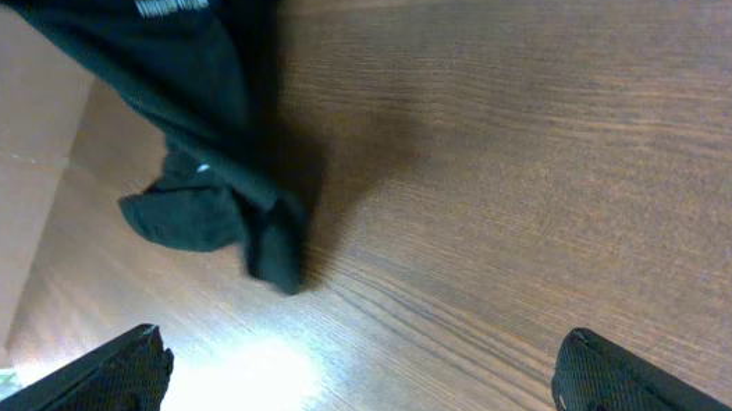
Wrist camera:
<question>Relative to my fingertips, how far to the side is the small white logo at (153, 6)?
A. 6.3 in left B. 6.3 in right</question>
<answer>A</answer>
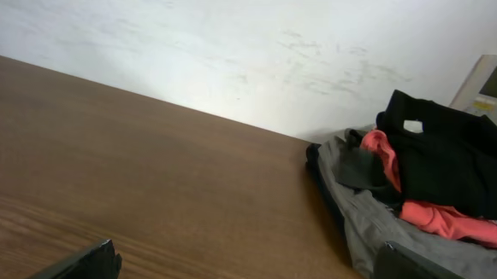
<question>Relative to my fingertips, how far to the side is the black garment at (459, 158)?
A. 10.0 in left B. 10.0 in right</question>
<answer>B</answer>
